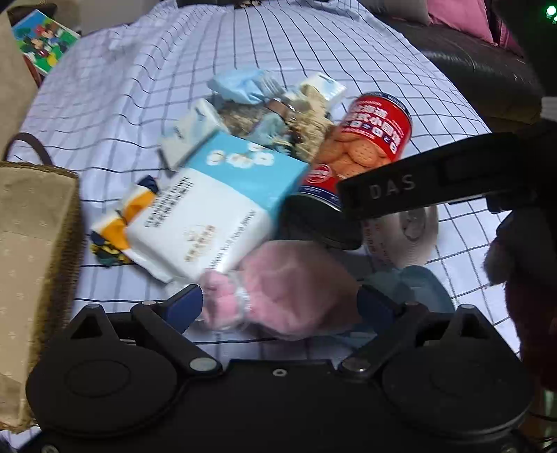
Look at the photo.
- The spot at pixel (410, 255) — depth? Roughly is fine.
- Looks like 0.18 metres.
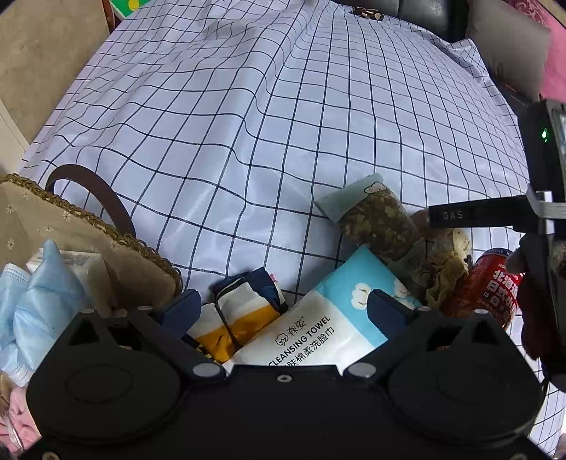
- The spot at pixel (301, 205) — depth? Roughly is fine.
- Looks like 0.26 metres.
